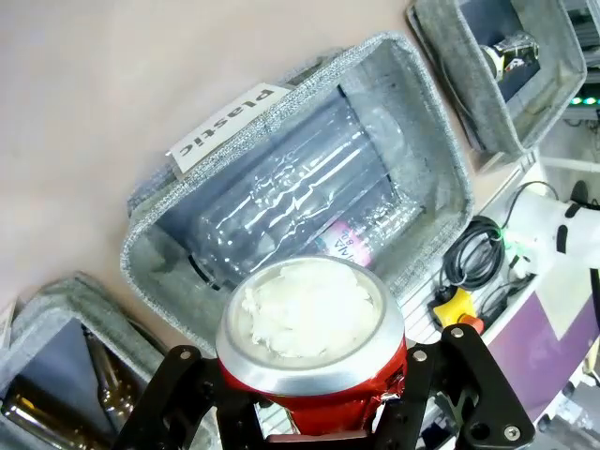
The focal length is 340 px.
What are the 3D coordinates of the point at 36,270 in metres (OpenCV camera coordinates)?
(-0.273, 0.042, 0.276)

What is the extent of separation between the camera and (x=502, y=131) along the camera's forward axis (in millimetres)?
342

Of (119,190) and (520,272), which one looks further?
(520,272)

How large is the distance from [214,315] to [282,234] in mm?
108

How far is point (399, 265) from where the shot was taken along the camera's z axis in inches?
13.99

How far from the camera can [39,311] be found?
22.1cm

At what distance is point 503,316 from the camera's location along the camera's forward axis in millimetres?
690

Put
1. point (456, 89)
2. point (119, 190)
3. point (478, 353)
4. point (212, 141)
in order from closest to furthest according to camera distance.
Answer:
point (478, 353) < point (212, 141) < point (119, 190) < point (456, 89)

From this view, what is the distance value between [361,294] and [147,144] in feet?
0.892

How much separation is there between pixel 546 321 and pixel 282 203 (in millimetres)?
826

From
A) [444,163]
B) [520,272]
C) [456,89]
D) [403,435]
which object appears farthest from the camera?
[520,272]

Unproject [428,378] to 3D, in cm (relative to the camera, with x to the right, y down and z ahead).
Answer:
(4.0, 4.6, 9.5)

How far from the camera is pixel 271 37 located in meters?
0.305

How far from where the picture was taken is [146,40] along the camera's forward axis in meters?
0.265

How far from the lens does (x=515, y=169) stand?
462 mm

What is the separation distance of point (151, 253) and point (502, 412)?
0.280m

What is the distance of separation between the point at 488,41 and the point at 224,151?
429 mm

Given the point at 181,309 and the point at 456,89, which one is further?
the point at 456,89

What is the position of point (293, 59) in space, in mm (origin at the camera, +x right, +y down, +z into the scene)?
(-6, -174, 318)

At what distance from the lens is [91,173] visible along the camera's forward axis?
0.279m

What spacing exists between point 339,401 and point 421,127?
0.974 feet

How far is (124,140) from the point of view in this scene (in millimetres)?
283

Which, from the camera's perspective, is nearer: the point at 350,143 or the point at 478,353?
the point at 478,353
